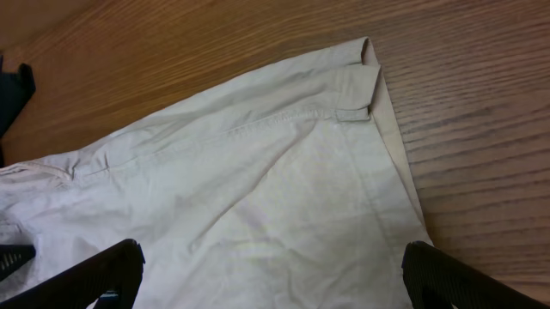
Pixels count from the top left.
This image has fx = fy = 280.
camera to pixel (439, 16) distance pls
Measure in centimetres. ~22.5 cm
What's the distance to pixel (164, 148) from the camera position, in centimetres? ~32.2 cm
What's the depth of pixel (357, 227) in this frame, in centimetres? ~23.2 cm
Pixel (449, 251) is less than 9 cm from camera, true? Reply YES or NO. NO
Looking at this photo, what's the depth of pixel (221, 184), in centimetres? ~28.8 cm
